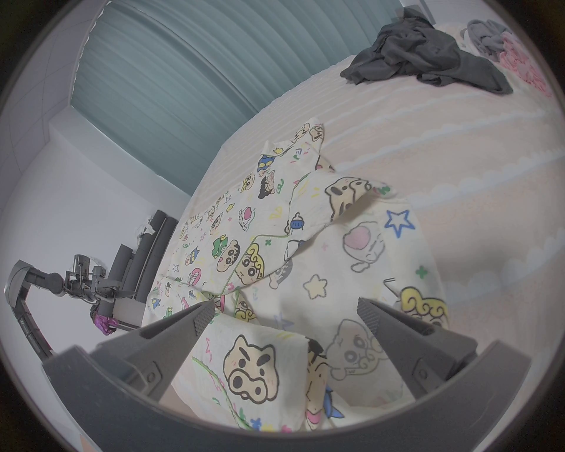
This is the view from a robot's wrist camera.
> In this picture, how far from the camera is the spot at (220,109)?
The estimated depth of the spot at (220,109) from the camera is 119.5 cm.
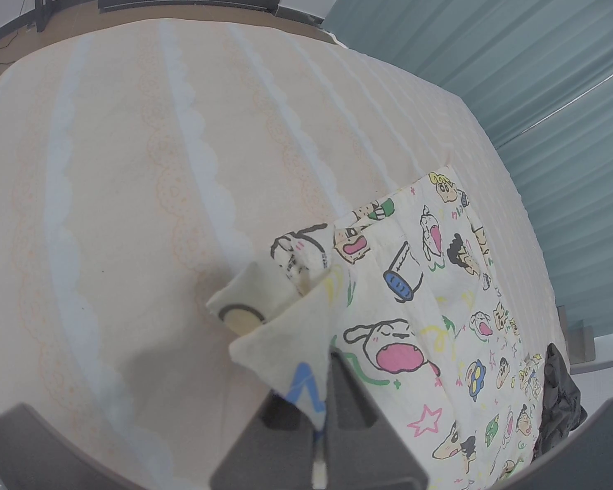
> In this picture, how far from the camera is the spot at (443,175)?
The estimated depth of the spot at (443,175) from the camera is 23.7 cm.
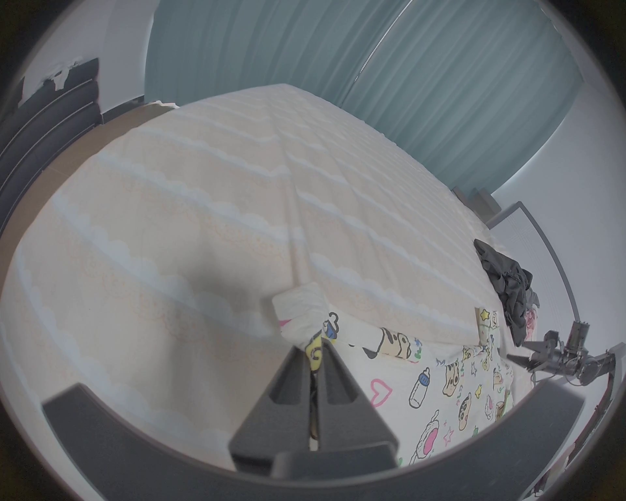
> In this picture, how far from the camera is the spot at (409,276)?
The estimated depth of the spot at (409,276) from the camera is 19.8 cm.
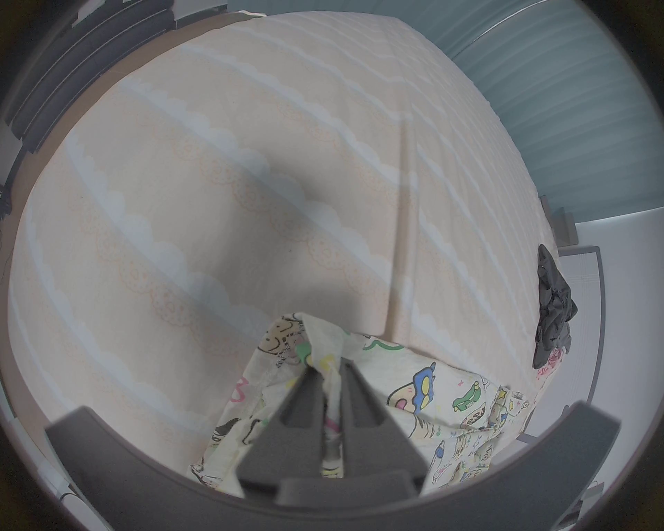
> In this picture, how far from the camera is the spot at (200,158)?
The estimated depth of the spot at (200,158) from the camera is 8.7 cm.
